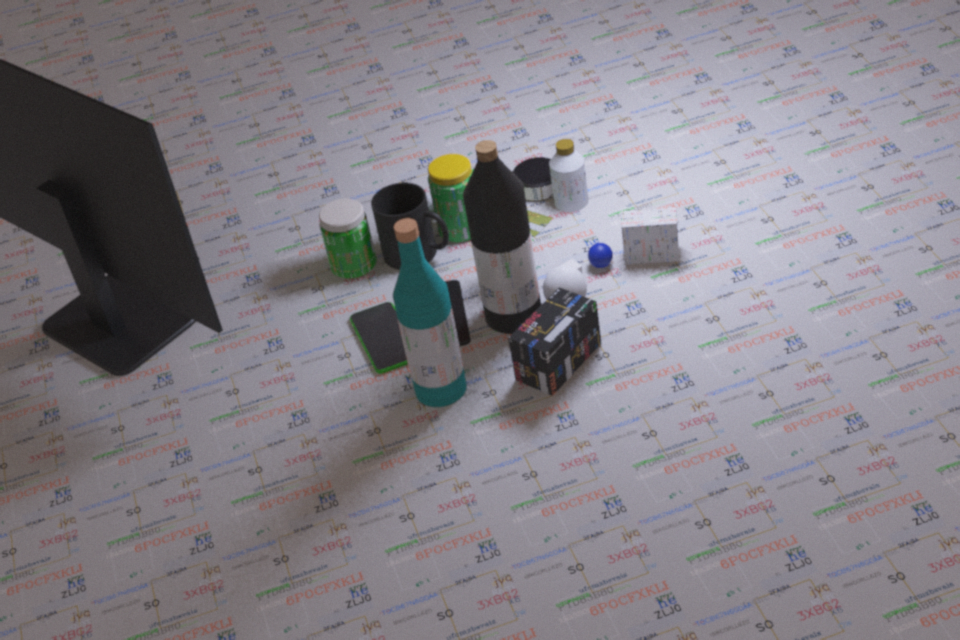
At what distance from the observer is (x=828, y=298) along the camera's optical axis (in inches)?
85.75

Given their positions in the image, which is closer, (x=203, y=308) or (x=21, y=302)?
(x=203, y=308)

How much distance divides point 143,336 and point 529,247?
63.6 centimetres

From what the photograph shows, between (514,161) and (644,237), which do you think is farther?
(514,161)

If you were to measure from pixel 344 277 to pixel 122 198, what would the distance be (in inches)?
16.55

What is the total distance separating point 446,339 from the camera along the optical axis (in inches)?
80.67

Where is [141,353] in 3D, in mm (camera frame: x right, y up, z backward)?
(-522, -52, -2287)

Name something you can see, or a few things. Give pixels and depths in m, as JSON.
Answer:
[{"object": "box", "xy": [650, 236], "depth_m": 2.259}, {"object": "bottle", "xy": [501, 241], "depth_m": 2.101}]

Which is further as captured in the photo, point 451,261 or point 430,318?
point 451,261

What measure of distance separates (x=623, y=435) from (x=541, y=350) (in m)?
0.163

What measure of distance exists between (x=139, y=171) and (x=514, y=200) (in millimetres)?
512

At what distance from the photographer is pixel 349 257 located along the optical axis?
233.3 cm

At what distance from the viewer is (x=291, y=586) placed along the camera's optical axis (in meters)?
1.911

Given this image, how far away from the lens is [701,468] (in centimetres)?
196.5

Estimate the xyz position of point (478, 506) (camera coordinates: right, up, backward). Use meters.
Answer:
(-0.002, -0.247, -1.969)

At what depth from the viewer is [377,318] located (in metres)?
2.274

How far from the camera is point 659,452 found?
199.7 cm

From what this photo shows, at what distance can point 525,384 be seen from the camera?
6.986 ft
